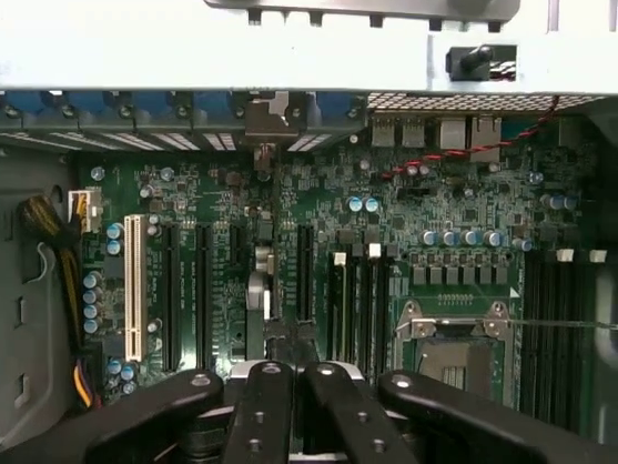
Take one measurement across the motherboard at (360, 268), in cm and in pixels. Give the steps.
Physical size: about 29.8 cm
Endpoints: (83, 267), (564, 270)
Size in pixels = sqrt((564 - 83)^2 + (270 - 267)^2) = 481 px
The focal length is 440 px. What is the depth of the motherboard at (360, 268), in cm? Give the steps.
Distance = focal length * physical size / size in pixels = 440 * 29.8 / 481 = 27.3 cm
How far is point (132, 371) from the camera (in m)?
0.263
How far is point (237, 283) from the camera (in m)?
0.268
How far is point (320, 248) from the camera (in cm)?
26.9
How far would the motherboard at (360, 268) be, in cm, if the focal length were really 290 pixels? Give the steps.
Distance = focal length * physical size / size in pixels = 290 * 29.8 / 481 = 18.0 cm
